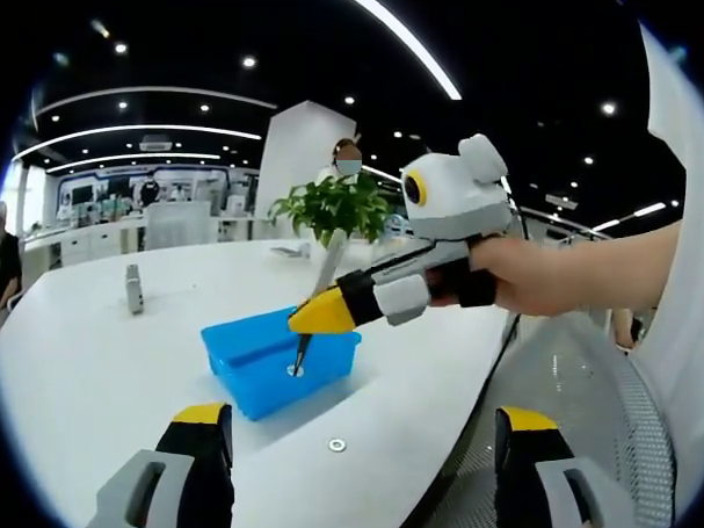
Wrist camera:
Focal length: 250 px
the point at (513, 246) distance from lens - 0.141 meters.
the point at (565, 363) depth value - 0.187 meters.
camera-to-point at (478, 455) distance - 0.178 meters.
the point at (314, 173) camera depth - 3.030 meters.
the point at (416, 175) depth value - 0.166 meters.
